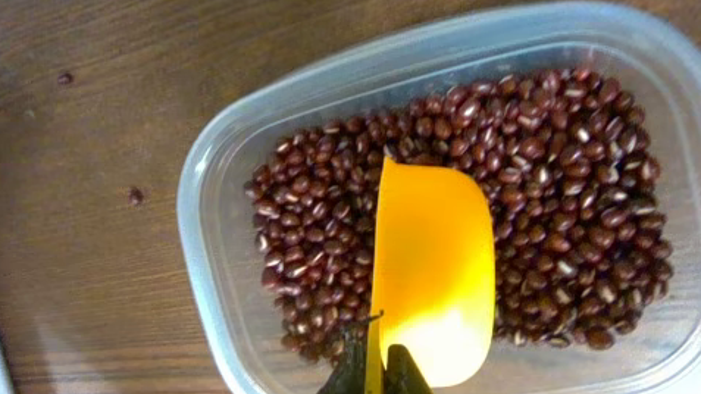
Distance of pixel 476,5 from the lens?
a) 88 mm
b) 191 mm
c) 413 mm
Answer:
b)
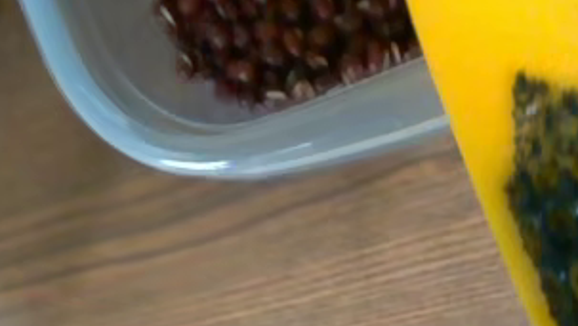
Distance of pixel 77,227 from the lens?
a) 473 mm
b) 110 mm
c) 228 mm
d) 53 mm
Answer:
c)
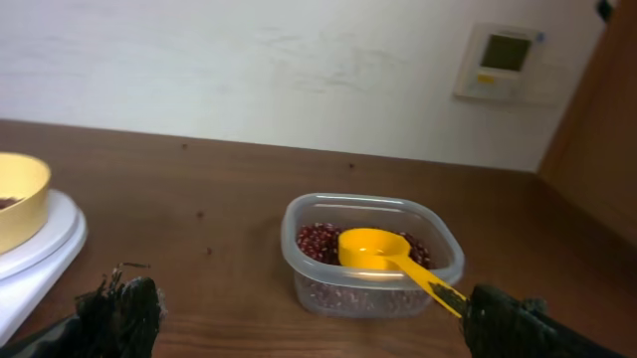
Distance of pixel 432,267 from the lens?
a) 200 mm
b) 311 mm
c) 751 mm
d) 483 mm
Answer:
b)
